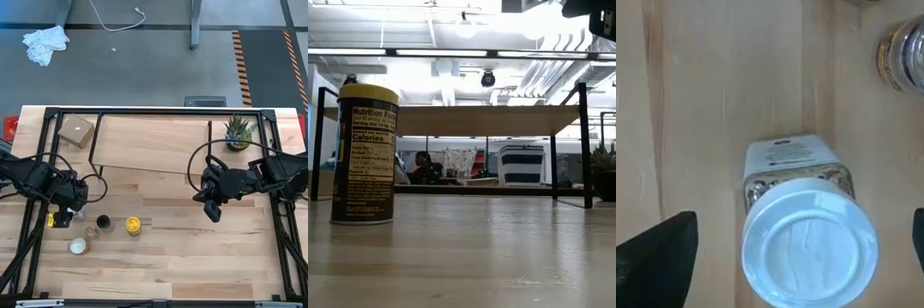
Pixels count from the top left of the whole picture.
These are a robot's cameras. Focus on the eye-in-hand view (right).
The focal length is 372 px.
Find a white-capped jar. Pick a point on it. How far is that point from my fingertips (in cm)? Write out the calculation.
Where the fingertips would meet: pixel (802, 223), depth ≈ 11.0 cm
White-capped jar: pixel (807, 235), depth ≈ 11.4 cm
Forward = object depth − fingertip depth = 11.4 − 11.0 = 0.4 cm
Right of the fingertips ≈ 0.2 cm
Down from the fingertips ≈ 0.4 cm
Total distance = √(forward² + right² + down²) = √(0.4² + 0.2² + 0.4²) = 0.6 cm
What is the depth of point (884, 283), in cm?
23.9
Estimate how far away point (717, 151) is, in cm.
21.7
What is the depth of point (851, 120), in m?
0.214
